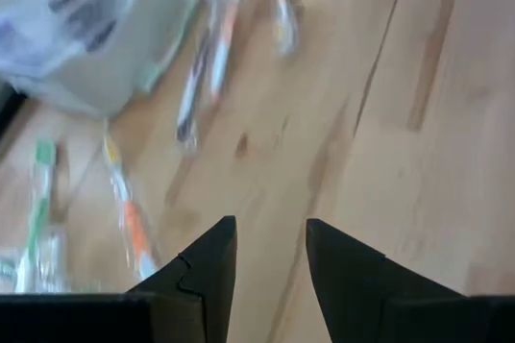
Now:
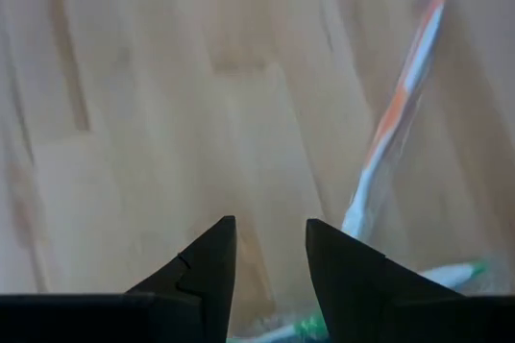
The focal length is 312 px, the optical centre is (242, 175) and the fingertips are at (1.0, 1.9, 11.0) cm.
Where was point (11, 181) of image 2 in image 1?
[330, 137]
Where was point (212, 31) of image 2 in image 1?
out of view
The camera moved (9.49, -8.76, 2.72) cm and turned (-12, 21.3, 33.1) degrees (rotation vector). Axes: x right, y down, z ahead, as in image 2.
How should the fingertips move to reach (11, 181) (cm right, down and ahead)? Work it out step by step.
In image 1: (330, 137)
Lens distortion: small
Corrected for the turn = (330, 137) rotated by (12, -21.3, -33.1) degrees = (164, 61)
Disparity in x = 164 − 11 = 153 px
Pixels from centre = 164 − 242 = -78 px
Depth = (focal length × move right − pixels from centre × move ahead) ÷ disparity = (312 × 9.49 − (-78) × 2.72) ÷ 153 = (2960.88 − (-212.16)) ÷ 153 = 3173.04 ÷ 153 = 20.7 cm
Right of the camera ≈ -15.6 cm
Down from the camera ≈ 0.4 cm
Offset = (right, down, depth) − fingertips = (-15.6, 0.4, 20.7) − (1.0, 1.9, 11.0) = (-16.6, -1.5, 9.7) cm
Would the fingertips close on that exact spot? no
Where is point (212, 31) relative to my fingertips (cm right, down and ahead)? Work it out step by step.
In image 1: out of view, so can't triangulate
Depth ≈ 20.3 cm
Right of the camera = (x − centre x) × depth ÷ focal length = (212 − 242) × 20.3 ÷ 312 = -2.0 cm
Down from the camera = (y − centre y) × depth ÷ focal length = (31 − 175) × 20.3 ÷ 312 = -9.4 cm
Offset = (right, down, depth) − fingertips = (-2.0, -9.4, 20.3) − (1.0, 1.9, 11.0) = (-3.0, -11.3, 9.3) cm
Would the fingertips close on that exact spot? no
